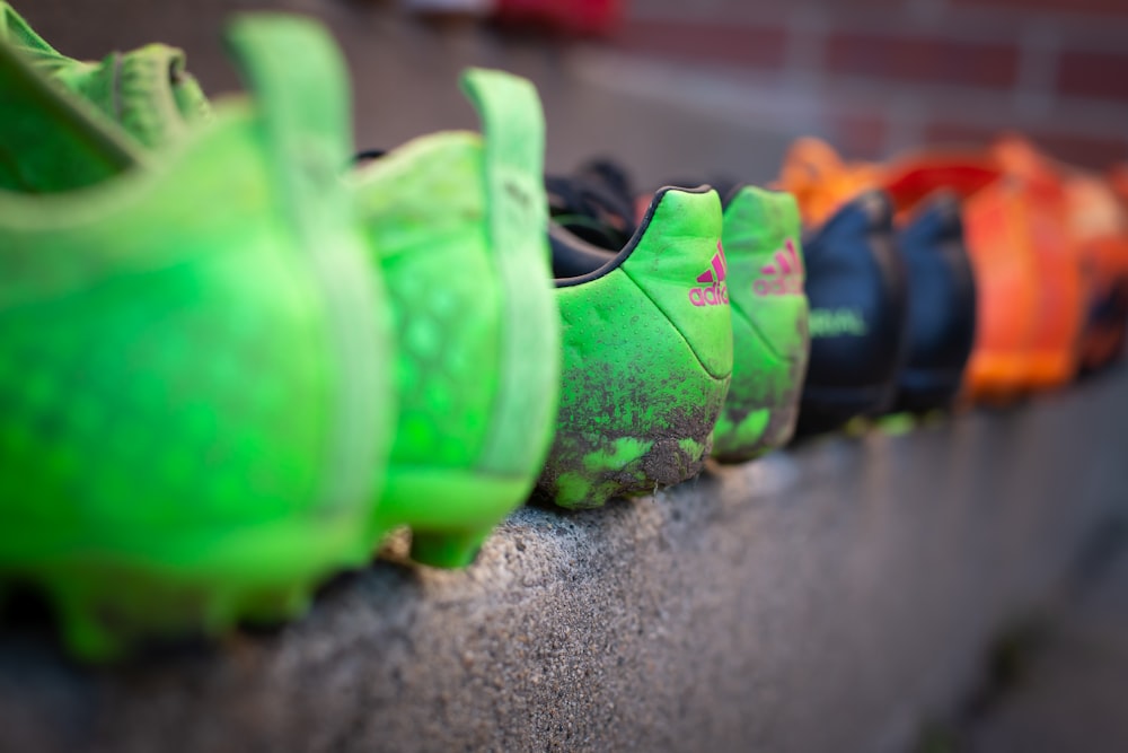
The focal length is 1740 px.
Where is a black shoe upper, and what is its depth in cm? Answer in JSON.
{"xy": [854, 315], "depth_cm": 66.0}
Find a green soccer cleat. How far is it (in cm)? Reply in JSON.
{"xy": [468, 320], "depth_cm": 44.6}
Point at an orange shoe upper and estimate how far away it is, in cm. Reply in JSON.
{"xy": [1011, 261], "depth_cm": 82.8}
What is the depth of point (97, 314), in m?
0.415
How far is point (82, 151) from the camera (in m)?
0.457
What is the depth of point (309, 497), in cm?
42.4
